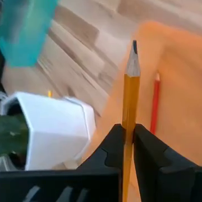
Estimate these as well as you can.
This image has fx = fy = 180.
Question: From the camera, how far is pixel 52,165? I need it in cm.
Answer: Around 31.2 centimeters.

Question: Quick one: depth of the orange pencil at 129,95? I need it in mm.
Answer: Around 88 millimeters.

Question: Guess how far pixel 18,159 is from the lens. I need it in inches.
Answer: Around 13.1 inches.

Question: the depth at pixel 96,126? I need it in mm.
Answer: Around 363 millimeters.

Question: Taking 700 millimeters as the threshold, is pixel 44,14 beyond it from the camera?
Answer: No.

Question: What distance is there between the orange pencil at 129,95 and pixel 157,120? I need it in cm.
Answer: Around 19.4 centimeters.

